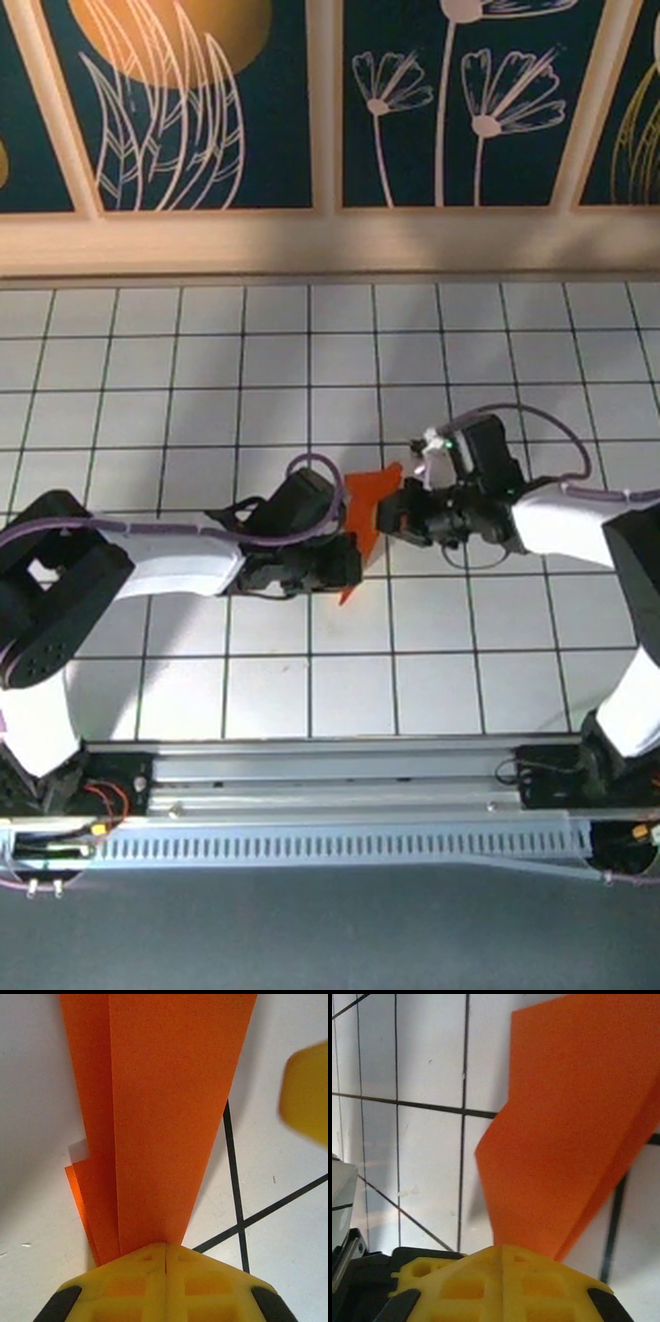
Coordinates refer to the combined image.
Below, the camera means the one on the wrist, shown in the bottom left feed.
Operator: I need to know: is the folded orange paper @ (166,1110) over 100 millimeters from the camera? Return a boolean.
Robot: False
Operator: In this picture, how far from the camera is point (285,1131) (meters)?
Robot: 0.127
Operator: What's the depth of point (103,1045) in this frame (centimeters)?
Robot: 7.3
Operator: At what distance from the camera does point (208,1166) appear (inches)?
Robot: 4.1
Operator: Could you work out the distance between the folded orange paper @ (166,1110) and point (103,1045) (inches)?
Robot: 1.0
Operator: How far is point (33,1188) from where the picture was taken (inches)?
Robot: 2.8
